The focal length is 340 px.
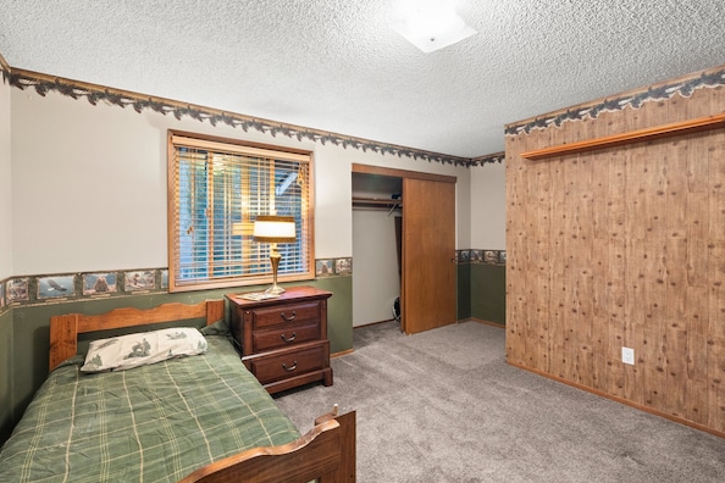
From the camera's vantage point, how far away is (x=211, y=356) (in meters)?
2.30

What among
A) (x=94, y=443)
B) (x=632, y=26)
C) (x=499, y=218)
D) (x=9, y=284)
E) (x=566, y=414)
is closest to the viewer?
(x=94, y=443)

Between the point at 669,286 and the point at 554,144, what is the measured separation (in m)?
1.39

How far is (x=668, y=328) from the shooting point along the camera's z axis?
8.09ft

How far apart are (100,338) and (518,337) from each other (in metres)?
3.54

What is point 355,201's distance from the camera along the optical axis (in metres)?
4.47

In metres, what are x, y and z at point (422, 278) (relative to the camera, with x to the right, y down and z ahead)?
(0.80, 0.49, 4.57)

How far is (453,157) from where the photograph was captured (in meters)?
4.89

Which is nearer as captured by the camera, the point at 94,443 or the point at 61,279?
the point at 94,443

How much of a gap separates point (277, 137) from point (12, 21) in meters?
1.87

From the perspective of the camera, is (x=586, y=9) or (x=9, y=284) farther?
(x=9, y=284)

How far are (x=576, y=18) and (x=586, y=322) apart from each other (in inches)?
90.0

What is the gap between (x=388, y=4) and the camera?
1.56 metres

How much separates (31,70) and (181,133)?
92 centimetres

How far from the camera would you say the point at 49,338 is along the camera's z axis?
7.45ft

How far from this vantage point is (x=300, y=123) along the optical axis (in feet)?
10.8

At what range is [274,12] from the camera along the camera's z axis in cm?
162

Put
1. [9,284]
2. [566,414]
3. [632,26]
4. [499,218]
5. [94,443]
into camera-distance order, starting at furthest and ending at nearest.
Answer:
[499,218] > [566,414] > [9,284] > [632,26] > [94,443]

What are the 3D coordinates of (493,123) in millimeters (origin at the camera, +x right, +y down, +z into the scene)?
(1297, -1171, 3394)

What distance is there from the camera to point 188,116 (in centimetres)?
279

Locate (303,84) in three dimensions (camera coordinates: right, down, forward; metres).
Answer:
(-0.43, -1.12, 2.41)

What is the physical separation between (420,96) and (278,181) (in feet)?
5.06

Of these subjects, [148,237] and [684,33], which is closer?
[684,33]
